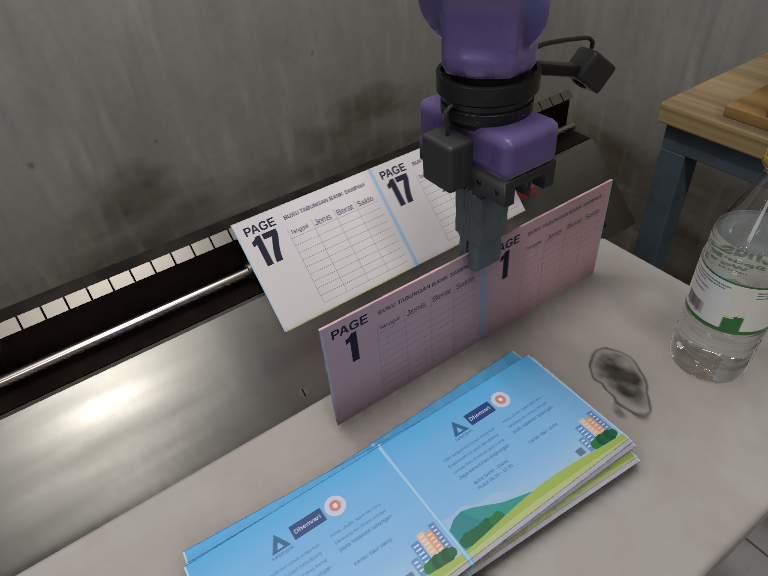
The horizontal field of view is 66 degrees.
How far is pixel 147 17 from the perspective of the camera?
3.493 ft

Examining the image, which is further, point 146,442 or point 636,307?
point 636,307

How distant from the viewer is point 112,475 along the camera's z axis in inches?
19.56

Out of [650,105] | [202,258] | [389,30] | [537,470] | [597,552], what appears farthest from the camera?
[389,30]

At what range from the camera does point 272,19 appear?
119.9 cm

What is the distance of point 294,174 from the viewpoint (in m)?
1.421

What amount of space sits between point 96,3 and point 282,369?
0.816 meters

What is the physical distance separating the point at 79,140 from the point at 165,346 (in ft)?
2.485

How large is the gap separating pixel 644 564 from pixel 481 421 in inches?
5.80

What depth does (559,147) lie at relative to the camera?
747mm

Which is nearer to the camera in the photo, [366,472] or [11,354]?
[366,472]

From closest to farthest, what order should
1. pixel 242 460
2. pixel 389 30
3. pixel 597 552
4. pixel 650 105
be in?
1. pixel 597 552
2. pixel 242 460
3. pixel 650 105
4. pixel 389 30

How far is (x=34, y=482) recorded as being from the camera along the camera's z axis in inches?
18.74

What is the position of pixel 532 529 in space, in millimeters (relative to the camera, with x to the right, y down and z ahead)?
(104, 169, 415)

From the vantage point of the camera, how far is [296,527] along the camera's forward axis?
42.0 cm

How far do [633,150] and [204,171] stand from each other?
0.971 m

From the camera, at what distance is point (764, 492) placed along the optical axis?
1.427 feet

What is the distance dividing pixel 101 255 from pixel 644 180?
48.01 inches

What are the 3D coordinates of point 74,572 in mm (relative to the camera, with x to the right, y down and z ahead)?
(-221, 203, 423)

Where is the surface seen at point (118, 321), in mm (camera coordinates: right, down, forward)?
(-244, 31, 546)

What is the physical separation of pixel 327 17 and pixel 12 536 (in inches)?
44.29

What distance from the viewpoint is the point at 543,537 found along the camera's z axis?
0.420 meters

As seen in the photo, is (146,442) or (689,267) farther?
(689,267)
